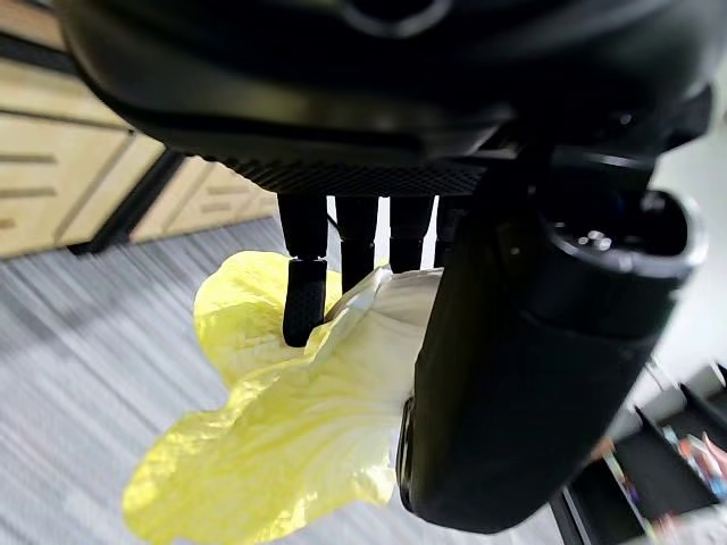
Estimate how far from the lens point [30, 392] is. Answer in millimeters. Return JSON.
=> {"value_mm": 728}
What margin of depth does point [208, 491] have over point [495, 474], in millimeters? Return JSON.
=> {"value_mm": 67}
Measured from the camera, is point [165, 279] farther than point [502, 525]? Return JSON.
=> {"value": true}
Under 300 mm from the camera, point [293, 419]? Return JSON.
=> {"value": true}
Point [682, 270] — depth, in millimeters? Return JSON.
=> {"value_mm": 46}
